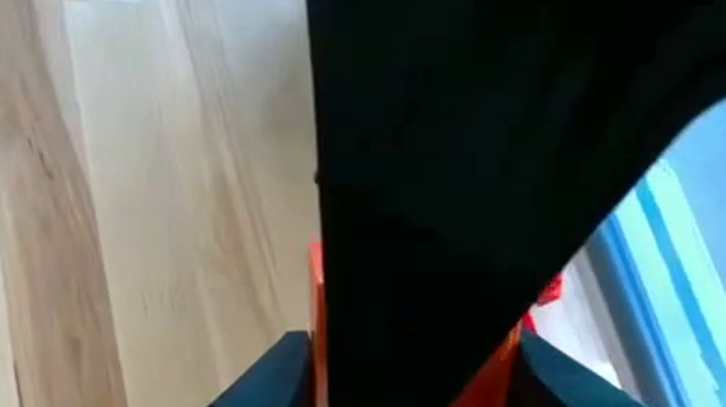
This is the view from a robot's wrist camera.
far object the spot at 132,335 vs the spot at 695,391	spot at 695,391
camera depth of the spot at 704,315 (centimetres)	41
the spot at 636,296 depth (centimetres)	42
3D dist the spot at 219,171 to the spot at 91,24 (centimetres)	11
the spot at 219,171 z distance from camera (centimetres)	34
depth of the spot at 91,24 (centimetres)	34
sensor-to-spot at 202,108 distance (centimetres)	35
